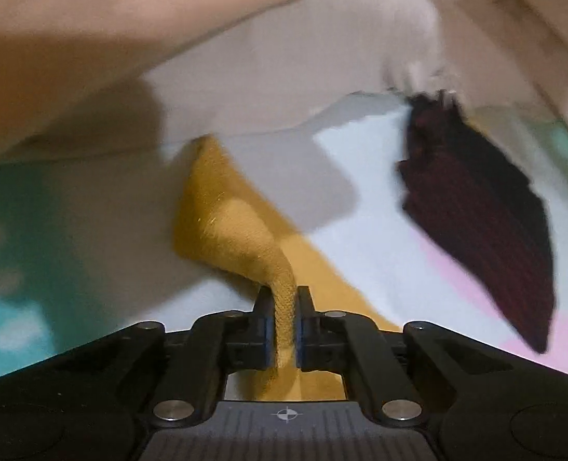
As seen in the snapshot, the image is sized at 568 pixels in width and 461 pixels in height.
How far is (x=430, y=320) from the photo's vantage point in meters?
0.222

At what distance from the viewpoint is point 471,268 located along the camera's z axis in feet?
0.820

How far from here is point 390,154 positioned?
0.925 ft

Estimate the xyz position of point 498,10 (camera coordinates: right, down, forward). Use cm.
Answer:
(46.8, -47.4, 65.2)

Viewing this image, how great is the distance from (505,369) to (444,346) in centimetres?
1.8

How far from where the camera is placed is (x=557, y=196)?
0.513 m

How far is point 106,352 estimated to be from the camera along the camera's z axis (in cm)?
8.0

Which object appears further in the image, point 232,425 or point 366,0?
point 366,0

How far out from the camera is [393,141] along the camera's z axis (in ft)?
0.958

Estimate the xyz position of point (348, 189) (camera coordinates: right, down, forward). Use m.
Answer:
(0.040, -0.025, 0.238)

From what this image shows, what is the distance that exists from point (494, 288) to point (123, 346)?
26.1 cm

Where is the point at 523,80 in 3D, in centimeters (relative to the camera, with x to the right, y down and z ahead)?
(38.1, -23.4, 49.9)

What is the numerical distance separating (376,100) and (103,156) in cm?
22.7

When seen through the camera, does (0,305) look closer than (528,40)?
Yes

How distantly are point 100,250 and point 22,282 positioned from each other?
3.6 centimetres

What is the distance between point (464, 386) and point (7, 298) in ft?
0.483

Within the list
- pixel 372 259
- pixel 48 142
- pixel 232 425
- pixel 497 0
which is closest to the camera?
pixel 232 425

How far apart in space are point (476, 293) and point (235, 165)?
19.0cm

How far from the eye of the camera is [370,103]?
0.983 ft

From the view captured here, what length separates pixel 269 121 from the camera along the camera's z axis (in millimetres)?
217

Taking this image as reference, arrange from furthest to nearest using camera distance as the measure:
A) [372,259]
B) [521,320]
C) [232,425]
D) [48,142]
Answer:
[521,320]
[372,259]
[48,142]
[232,425]

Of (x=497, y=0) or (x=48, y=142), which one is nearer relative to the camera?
(x=48, y=142)

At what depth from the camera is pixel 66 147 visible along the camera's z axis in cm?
15.1
